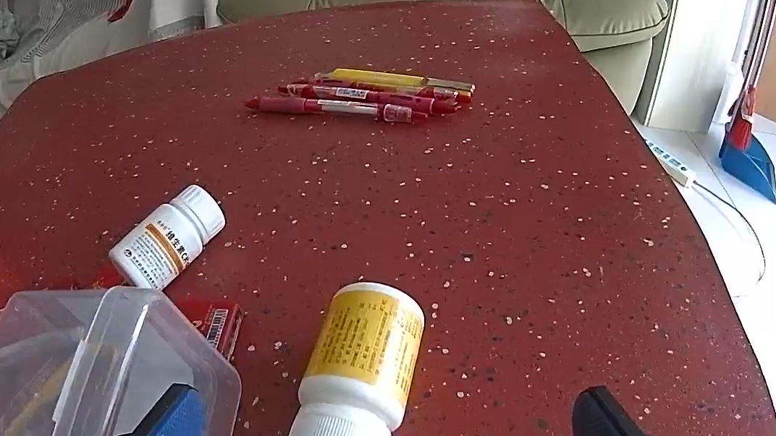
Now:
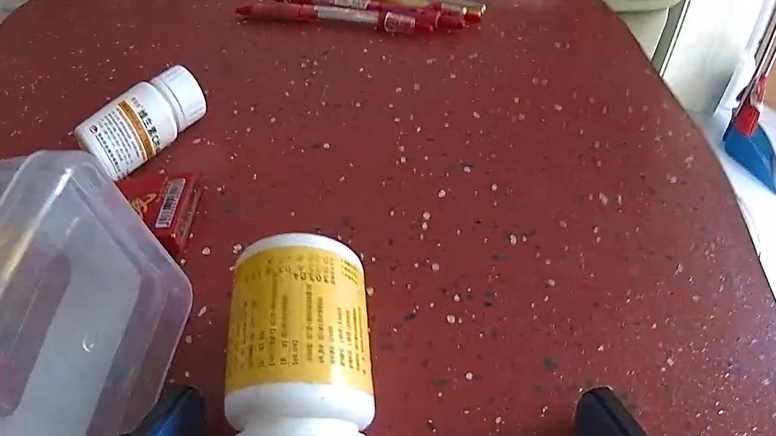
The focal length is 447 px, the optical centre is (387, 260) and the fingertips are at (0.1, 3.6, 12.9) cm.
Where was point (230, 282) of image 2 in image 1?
[276, 374]
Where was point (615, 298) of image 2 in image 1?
[598, 362]
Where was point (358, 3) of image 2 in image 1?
[358, 93]
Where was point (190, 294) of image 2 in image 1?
[240, 385]
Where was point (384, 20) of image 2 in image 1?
[383, 111]
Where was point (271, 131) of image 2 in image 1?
[293, 233]
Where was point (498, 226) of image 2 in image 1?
[496, 310]
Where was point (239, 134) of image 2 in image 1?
[265, 236]
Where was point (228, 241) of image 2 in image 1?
[269, 339]
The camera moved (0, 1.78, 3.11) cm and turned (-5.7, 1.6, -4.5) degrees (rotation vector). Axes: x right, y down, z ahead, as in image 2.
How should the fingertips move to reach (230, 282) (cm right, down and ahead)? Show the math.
In image 1: (276, 374)
Lens distortion: too large to triangulate
Depth by eye ~ 14.4 cm
Right of the camera ~ -5.3 cm
Down from the camera ~ 0.7 cm
Offset = (right, down, depth) - fingertips = (-5.3, 0.7, 14.4) - (0.1, 3.6, 12.9) = (-5.4, -2.9, 1.5) cm
Between the fingers? no
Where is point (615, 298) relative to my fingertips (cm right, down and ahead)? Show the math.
In image 1: (598, 362)
Lens distortion: large, but it has little effect on this depth
Without the rotation = (598, 362) rotated by (5.7, -1.6, 4.5) degrees = (572, 330)
Parallax in x = 572 - 615 = -43 px
Pixels from centre = 572 - 387 = 185 px
Depth = (focal length * move right - pixels from centre * move ahead) / parallax = (447 * 0 - 185 * 3.11) / (-43) = (0 - 575.35) / (-43) = -575.35 / (-43) = 13.4 cm
Right of the camera ~ 7.5 cm
Down from the camera ~ 1.3 cm
Offset = (right, down, depth) - fingertips = (7.5, 1.3, 13.4) - (0.1, 3.6, 12.9) = (7.4, -2.3, 0.5) cm
Between the fingers? no
